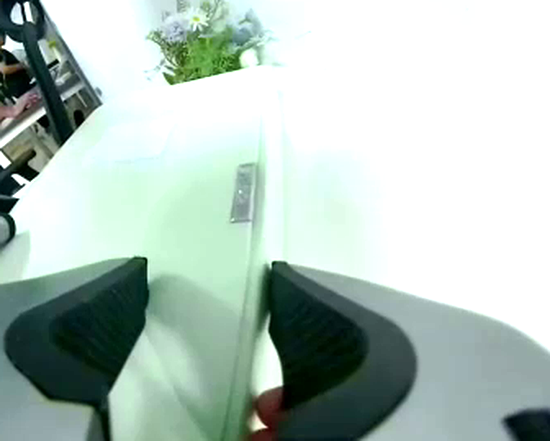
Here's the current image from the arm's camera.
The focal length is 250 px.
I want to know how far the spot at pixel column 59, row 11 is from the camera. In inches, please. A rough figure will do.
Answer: 12 in, roughly.
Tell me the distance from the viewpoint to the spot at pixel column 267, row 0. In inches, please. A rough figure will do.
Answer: Somewhere near 9 in.
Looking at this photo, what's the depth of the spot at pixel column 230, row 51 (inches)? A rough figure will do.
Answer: Looks like 11 in.
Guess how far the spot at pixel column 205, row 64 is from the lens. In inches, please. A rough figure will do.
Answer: About 10 in.
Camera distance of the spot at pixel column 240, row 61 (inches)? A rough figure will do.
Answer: 11 in or so.
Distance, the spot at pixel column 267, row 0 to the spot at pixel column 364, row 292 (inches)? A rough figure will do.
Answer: Roughly 13 in.
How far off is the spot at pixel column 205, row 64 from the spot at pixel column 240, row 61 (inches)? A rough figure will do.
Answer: 2 in
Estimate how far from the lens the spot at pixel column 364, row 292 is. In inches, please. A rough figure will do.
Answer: The camera is 3 in from the spot at pixel column 364, row 292.
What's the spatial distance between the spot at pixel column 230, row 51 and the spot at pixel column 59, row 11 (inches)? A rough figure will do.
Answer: Around 21 in.
